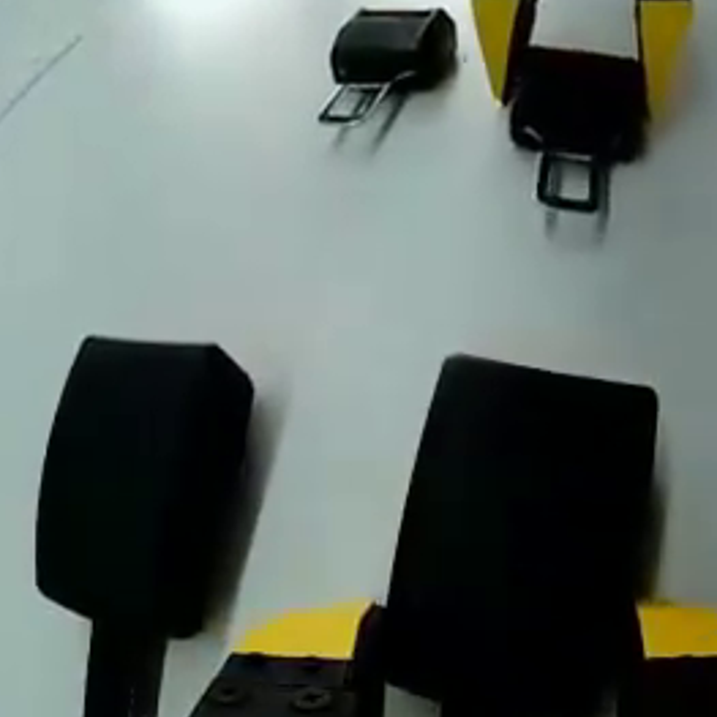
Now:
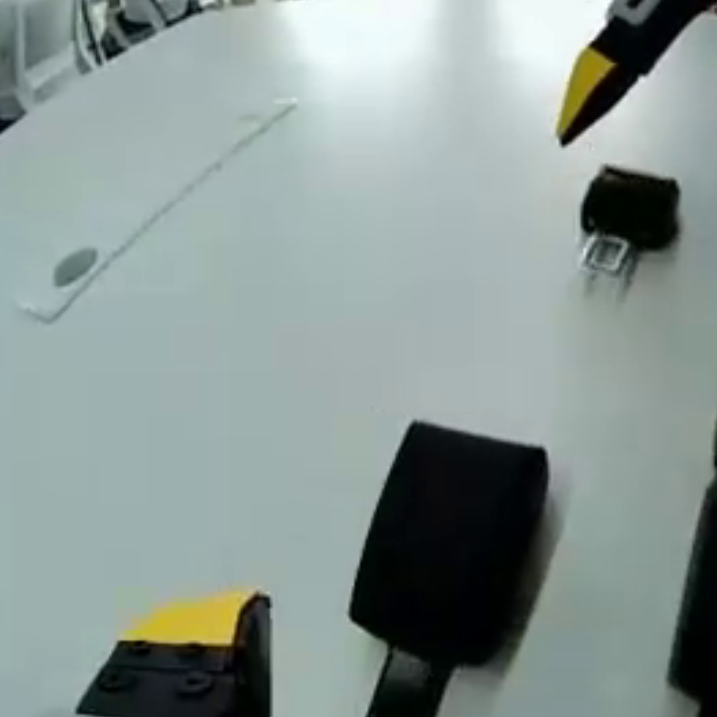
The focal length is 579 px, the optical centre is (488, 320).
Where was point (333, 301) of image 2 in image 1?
[71, 224]
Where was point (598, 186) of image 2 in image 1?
[350, 31]
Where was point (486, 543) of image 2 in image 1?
[148, 482]
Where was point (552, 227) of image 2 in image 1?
[306, 91]
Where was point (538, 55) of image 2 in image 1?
out of view
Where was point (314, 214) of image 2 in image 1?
[71, 138]
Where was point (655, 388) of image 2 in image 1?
[409, 249]
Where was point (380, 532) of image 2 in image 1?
[50, 482]
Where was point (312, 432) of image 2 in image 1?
[36, 375]
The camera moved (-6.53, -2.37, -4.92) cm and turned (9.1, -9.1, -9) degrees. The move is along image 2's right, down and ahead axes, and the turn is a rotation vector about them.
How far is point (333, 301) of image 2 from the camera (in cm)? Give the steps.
Same point in image 1: (71, 224)
Lens distortion: too large to triangulate
Depth by eye ≈ 28.9 cm
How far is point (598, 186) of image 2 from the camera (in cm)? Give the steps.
Same point in image 1: (350, 31)
Lens distortion: too large to triangulate
Depth by eye ≈ 30.5 cm
